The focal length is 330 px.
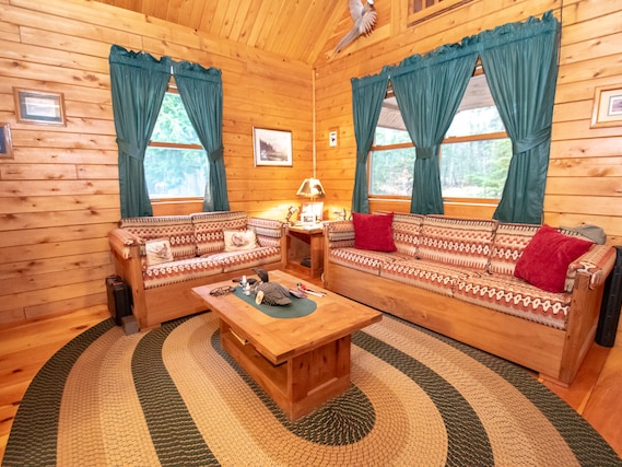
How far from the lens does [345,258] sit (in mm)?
3143

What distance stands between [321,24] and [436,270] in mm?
3271

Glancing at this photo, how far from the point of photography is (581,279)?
69.2 inches

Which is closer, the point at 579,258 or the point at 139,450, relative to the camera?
the point at 139,450

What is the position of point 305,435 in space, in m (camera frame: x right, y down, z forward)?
(-0.03, 0.94, 1.52)

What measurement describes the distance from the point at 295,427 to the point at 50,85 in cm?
322

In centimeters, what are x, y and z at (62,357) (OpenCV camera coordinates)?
(-166, 83, 219)

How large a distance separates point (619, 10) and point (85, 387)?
13.4 ft

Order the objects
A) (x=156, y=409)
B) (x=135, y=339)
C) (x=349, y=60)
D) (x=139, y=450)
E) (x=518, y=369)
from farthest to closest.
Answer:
(x=349, y=60), (x=135, y=339), (x=518, y=369), (x=156, y=409), (x=139, y=450)

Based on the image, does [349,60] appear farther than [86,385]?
Yes

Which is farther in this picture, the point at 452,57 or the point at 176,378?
the point at 452,57

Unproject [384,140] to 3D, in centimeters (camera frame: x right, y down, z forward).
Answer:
(86, -108, 386)

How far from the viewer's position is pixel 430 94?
3.22 meters

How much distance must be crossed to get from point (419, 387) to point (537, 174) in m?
1.94

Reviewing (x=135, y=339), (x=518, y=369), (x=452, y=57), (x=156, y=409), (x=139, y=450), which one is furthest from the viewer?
(x=452, y=57)

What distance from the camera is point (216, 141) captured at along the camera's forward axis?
3629mm

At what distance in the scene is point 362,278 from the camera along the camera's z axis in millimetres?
2996

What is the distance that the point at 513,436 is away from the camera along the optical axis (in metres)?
1.51

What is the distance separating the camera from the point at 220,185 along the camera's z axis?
3.69 metres

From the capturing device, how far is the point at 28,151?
2.69m

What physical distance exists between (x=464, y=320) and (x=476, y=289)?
251 mm

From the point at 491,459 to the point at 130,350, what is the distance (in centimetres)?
219

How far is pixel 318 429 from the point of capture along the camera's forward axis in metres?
1.56
